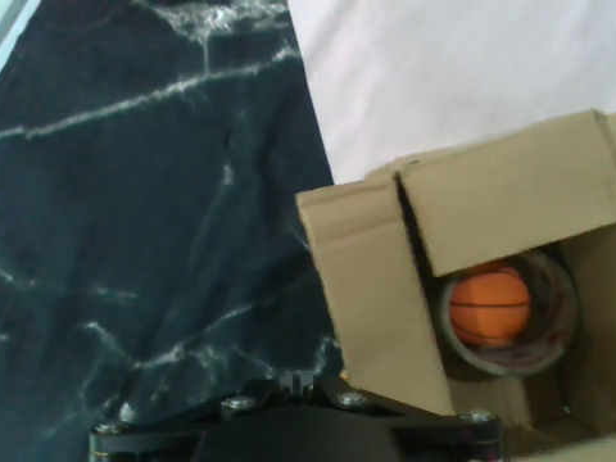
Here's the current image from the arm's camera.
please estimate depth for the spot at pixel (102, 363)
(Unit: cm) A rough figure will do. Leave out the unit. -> 43
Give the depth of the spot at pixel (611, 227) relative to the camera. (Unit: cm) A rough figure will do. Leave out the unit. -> 31
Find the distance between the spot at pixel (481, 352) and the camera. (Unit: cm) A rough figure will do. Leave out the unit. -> 39
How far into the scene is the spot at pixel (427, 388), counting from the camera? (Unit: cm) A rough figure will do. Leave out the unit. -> 29
